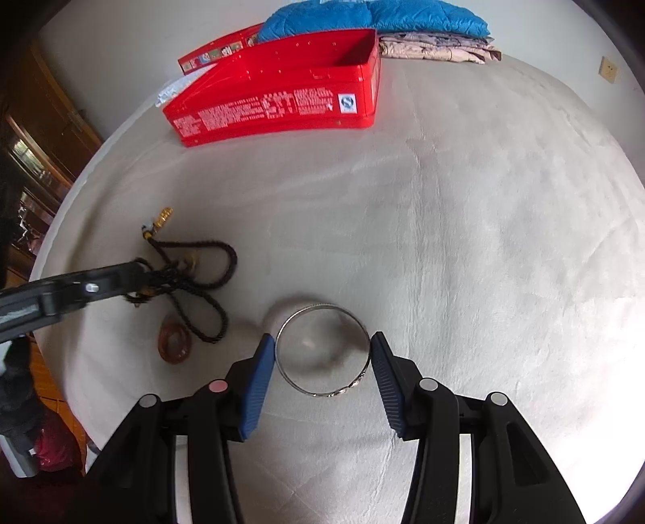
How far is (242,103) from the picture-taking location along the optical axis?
0.645ft

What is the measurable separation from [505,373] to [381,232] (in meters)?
0.12

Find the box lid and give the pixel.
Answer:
(217, 48)

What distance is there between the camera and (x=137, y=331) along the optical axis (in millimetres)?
160

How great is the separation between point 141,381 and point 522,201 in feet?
1.10

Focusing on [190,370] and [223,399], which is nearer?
[223,399]

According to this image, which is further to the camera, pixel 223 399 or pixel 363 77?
pixel 363 77

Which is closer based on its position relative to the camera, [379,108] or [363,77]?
[363,77]

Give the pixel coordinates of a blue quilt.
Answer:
[374,17]

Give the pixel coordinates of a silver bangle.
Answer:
(322, 350)

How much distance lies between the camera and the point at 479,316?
123mm

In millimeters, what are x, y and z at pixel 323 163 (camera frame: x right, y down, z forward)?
(1, -93, 192)

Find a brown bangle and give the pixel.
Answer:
(173, 343)

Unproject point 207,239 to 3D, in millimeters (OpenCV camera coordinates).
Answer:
(-92, -29, 182)

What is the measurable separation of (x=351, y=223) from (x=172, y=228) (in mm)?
163

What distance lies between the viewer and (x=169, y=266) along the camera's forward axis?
6.88 inches

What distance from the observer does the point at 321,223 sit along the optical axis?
167mm

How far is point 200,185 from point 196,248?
0.263ft

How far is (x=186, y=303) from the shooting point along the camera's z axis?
0.16 metres

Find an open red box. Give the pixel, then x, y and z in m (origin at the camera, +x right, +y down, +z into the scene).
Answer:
(281, 93), at (-0.038, -0.169, 0.183)

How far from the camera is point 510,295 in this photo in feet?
0.40

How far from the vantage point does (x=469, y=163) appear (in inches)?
6.65
